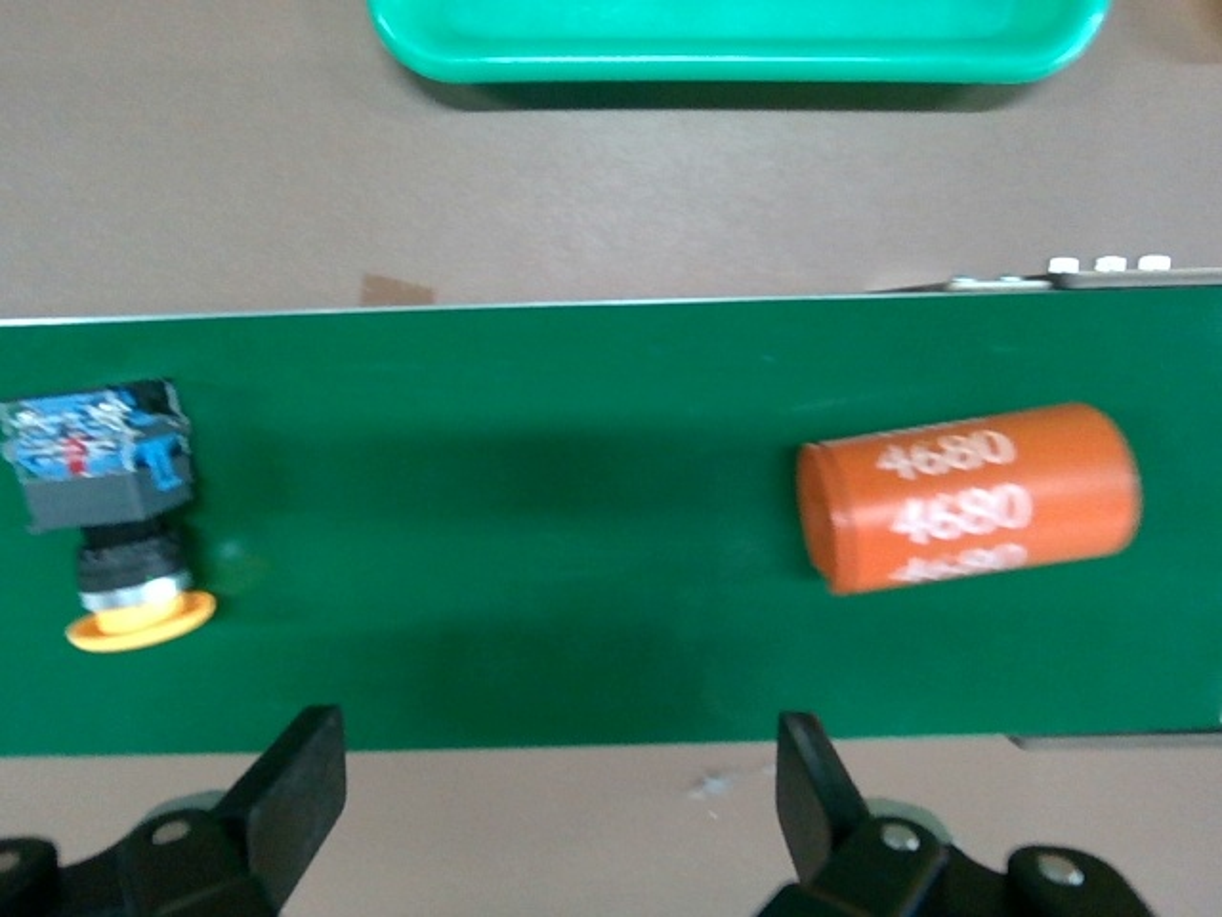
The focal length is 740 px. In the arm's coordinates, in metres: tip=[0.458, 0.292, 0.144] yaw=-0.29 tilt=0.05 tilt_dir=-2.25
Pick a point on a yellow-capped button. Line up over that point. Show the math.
Yellow-capped button: at (111, 507)
Spot straight below the gripper: (585, 603)
Error right in the image ≈ -0.137 m
Error up in the image ≈ 0.039 m
Image right, in the arm's axes = (cos(yaw), sin(yaw)) = (cos(-0.29), sin(-0.29)) = (0.958, -0.286)
Image up, in the arm's axes = (-sin(yaw), cos(yaw)) = (0.286, 0.958)
Move = error right · image right + error up · image up = -0.137 · (0.958, -0.286) + 0.039 · (0.286, 0.958) = (-0.120, 0.077) m
Goal = tip + move = (0.458, 0.292) + (-0.120, 0.077) = (0.338, 0.369) m
Distance to move = √((-0.120)² + 0.077²) = 0.143 m
Lined up before the move (within 0.02 m)? 0.143 ≥ 0.02, so no
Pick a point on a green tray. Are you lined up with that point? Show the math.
Green tray: at (736, 42)
Spot straight below the gripper: (585, 603)
Error right in the image ≈ 0.056 m
Error up in the image ≈ 0.191 m
Image right, in the arm's axes = (cos(yaw), sin(yaw)) = (cos(-0.29), sin(-0.29)) = (0.958, -0.286)
Image up, in the arm's axes = (-sin(yaw), cos(yaw)) = (0.286, 0.958)
Move = error right · image right + error up · image up = 0.056 · (0.958, -0.286) + 0.191 · (0.286, 0.958) = (0.108, 0.167) m
Goal = tip + move = (0.458, 0.292) + (0.108, 0.167) = (0.566, 0.459) m
Distance to move = √(0.108² + 0.167²) = 0.199 m
Lined up (within 0.02 m)? 0.199 ≥ 0.02, so no
